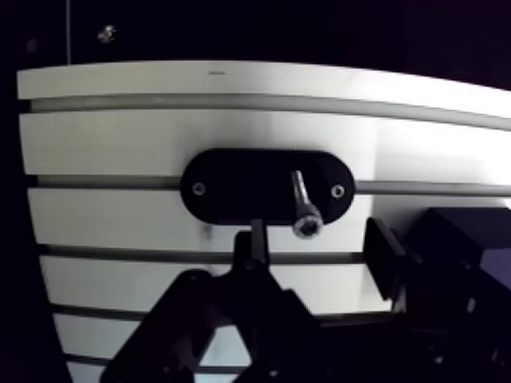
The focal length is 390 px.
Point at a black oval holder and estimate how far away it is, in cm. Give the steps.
Position in the image: (268, 186)
Edge pixels: (180, 186), (354, 186)
Span in the image = 354 - 180 = 174 px
Real span ≈ 10.4 cm
Depth = focal length * real span / span in the image = 390 * 10.4 / 174 = 23.3 cm
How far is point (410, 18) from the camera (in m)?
0.21
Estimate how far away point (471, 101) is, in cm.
22.6
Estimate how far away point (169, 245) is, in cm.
24.9
